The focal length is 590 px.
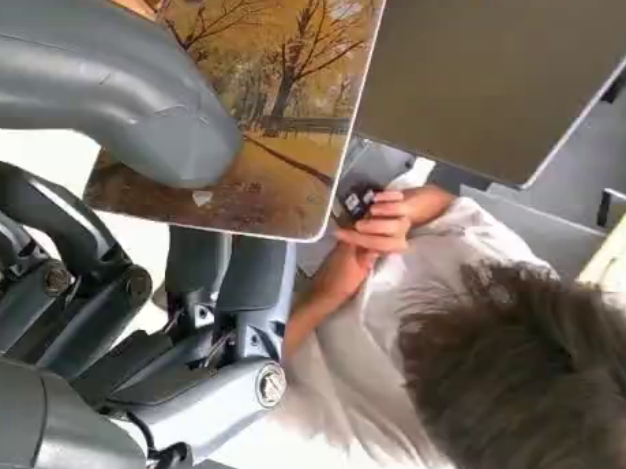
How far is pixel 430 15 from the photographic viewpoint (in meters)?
0.491

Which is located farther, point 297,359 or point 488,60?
point 297,359

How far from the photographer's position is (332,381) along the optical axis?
27.83 inches

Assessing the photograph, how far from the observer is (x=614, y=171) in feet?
8.384

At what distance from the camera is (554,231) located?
2538 mm

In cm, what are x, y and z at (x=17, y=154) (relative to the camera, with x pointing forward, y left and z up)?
(39.1, 20.7, 5.6)

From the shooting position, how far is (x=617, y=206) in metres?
2.504

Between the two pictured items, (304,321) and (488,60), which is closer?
(488,60)

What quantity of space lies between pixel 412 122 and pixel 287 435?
36.1 centimetres

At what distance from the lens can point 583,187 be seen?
258.7cm

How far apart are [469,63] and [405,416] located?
1.312ft

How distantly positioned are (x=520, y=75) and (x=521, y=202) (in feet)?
7.700

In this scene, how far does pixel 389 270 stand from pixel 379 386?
0.576 feet

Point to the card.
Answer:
(272, 44)

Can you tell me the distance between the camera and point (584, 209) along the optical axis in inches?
100.92

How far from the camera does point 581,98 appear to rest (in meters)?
0.380

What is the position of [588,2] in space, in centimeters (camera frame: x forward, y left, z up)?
(42.1, -17.9, 15.3)
